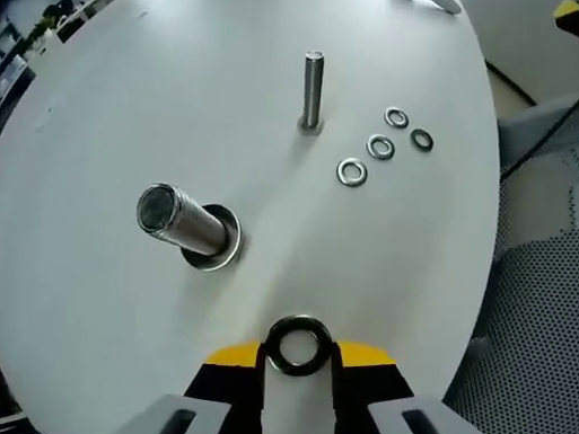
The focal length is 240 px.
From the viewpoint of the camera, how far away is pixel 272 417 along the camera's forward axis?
0.352 feet

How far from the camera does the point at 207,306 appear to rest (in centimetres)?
12.8

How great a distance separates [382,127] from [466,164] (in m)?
0.075

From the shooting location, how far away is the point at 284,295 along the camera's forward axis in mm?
128

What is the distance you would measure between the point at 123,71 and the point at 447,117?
35.8 cm

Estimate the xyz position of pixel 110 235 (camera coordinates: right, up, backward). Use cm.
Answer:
(-13.6, -1.0, -14.3)

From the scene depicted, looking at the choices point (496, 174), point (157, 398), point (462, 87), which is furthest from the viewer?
point (462, 87)

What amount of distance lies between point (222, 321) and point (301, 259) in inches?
2.32

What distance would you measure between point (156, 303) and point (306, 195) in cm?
11.8

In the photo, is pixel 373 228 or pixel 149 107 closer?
pixel 373 228

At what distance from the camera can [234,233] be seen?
0.414 ft

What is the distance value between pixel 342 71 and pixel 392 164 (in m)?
0.096

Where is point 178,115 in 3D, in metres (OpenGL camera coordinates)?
(-0.090, 0.085, -0.168)

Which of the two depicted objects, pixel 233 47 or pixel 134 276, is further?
pixel 233 47

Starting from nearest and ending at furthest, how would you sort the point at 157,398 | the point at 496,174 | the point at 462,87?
the point at 157,398 < the point at 496,174 < the point at 462,87

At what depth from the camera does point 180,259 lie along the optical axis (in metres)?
0.136

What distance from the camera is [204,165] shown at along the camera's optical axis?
0.153m

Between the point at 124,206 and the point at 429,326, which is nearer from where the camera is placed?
the point at 429,326

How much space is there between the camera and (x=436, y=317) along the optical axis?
0.390 ft

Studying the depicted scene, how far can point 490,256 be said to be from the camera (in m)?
0.126

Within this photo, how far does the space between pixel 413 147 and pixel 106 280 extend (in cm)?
24.5

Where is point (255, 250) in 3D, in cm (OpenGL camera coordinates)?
(-2.0, -1.9, -13.6)

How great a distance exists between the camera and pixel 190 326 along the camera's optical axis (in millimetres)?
125
